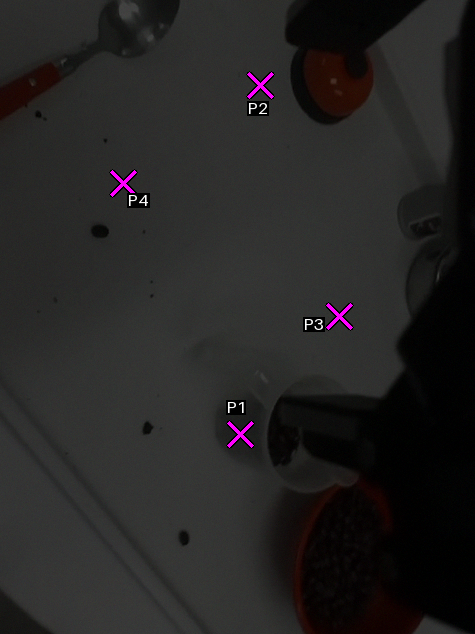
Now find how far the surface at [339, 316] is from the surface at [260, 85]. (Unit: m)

0.210

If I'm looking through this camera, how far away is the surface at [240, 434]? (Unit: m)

0.470

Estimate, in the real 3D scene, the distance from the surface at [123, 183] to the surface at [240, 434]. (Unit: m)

0.206

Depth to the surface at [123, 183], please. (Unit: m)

0.469

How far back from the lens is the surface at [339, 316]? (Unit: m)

0.572

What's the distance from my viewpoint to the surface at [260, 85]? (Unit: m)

0.538

